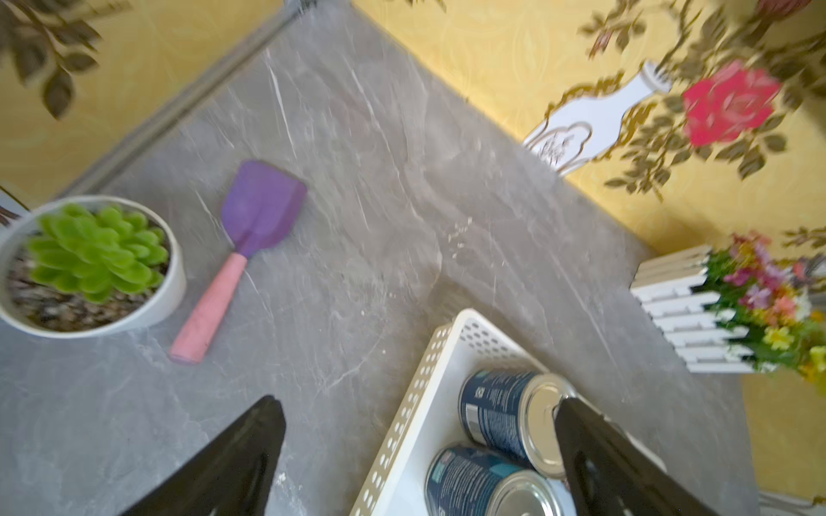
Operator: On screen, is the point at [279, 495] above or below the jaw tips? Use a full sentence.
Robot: The point at [279, 495] appears below the jaw tips in the frame.
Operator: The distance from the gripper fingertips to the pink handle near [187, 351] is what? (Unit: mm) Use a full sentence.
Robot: The pink handle near [187, 351] sits 245 millimetres from the gripper's fingertips.
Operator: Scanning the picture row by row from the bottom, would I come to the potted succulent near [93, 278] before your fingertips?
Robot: No.
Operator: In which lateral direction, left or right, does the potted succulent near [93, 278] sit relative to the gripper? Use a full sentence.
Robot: Aligning the TCP with the potted succulent near [93, 278] requires a shift to the left.
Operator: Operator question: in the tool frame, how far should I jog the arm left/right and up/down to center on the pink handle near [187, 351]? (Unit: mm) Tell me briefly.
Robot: Move the gripper 193 millimetres left and 94 millimetres down.
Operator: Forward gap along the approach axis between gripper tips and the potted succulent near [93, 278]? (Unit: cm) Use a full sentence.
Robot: The along-axis distance from the fingertips to the potted succulent near [93, 278] works out to 8.6 centimetres.
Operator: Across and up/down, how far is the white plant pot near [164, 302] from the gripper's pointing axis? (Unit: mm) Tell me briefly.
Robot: It's 194 millimetres left and 46 millimetres down.
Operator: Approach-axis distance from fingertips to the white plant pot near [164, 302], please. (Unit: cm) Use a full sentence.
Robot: The white plant pot near [164, 302] lies ahead of the gripper tips, along the gripper axis, by 12.0 centimetres.
